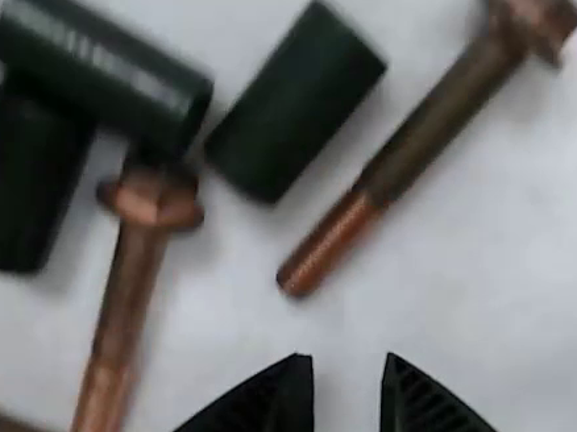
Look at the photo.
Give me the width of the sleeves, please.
1.8 cm
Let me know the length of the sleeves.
3.8 cm
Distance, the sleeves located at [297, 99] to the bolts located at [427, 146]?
2.9 cm
